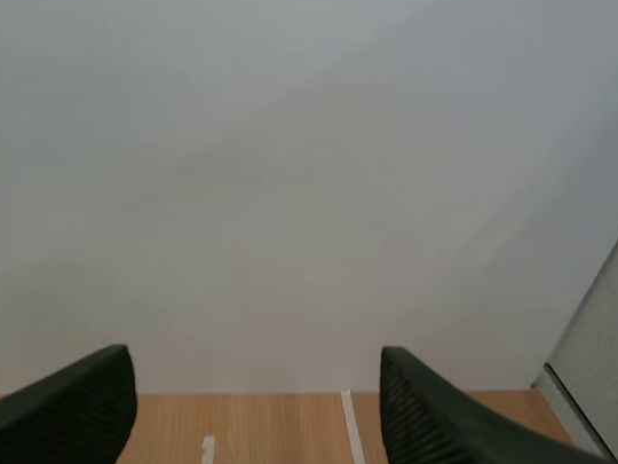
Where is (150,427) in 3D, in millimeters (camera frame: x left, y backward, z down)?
(174, -479, 216)

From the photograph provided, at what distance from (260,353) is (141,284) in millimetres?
155

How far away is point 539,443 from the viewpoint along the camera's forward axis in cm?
6.7

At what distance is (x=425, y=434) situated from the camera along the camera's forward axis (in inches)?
3.20

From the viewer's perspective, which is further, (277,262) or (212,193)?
(277,262)

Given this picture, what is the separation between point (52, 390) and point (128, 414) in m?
0.03

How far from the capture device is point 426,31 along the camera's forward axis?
0.33m

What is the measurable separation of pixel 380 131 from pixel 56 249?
306mm

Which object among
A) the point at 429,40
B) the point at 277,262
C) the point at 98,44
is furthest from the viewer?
the point at 277,262

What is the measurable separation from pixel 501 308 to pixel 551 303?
60 millimetres

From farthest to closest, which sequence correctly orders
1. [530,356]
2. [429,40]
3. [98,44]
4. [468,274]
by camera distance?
1. [530,356]
2. [468,274]
3. [429,40]
4. [98,44]

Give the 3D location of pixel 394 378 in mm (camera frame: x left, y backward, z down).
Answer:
(-20, -103, 34)

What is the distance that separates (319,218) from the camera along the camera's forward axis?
1.345 ft

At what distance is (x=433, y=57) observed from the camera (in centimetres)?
34.3

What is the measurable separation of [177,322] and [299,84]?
0.27m

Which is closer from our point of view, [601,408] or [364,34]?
[364,34]

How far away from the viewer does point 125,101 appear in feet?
1.10

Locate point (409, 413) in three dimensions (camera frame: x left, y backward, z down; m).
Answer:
(-0.021, -0.091, 0.038)

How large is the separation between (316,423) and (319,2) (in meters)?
0.43

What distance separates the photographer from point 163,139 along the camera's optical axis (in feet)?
1.16

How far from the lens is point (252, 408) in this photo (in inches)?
20.26

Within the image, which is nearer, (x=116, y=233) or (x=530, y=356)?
(x=116, y=233)

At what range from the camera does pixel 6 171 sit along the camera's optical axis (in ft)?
1.16
